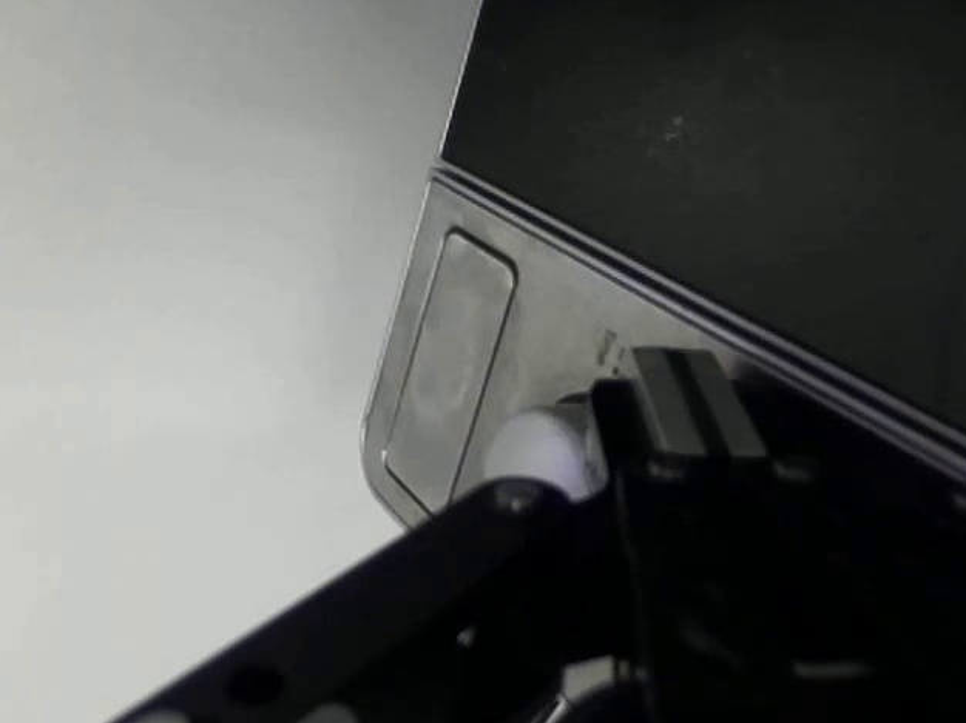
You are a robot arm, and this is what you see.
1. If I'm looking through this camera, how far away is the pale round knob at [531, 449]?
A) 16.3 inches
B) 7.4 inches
B)
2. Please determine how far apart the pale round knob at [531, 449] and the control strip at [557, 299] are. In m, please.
0.031 meters
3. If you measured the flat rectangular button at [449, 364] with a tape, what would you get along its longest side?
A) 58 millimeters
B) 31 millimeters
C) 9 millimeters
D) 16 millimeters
A)
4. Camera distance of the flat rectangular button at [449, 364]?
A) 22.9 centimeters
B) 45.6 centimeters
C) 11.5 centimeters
A)
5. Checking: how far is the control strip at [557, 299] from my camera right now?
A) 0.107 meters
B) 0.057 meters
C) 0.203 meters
C)
